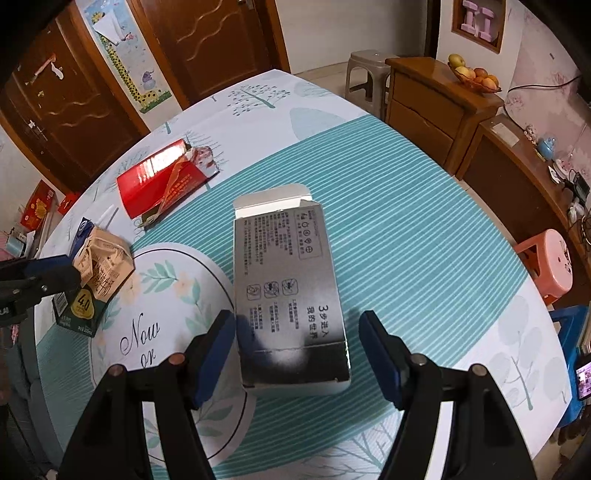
I'd like the distance from the camera to point (255,359). A rough figure will do. Tell me briefly.
Looking through the camera, point (255,359) is about 10 cm away.
Determine whether point (248,423) is positioned at a distance of less than 5.5 cm from the camera. Yes or no?
no
Point (144,350) and point (403,297): distance? A rough figure will do. Tell me briefly.
From point (144,350) to point (403,297) it is 20 cm.
point (118,374) vs point (403,297), which is further away
Use a full sentence.
As for point (118,374) and point (403,297), the farther away is point (403,297).
Give the depth of point (144,350) relative to the camera. A rough figure will do. Tell me briefly.
The camera's distance to point (144,350) comes out to 15 cm.
In this picture, how far from the camera is point (485,232)? A rough figure will do. Tell me briefly.
The image puts point (485,232) at a depth of 14 cm.
how far away is point (366,262) from the camera in this shot
A rough figure will do. Tell me briefly.
From the lens, point (366,262) is about 15 cm away.
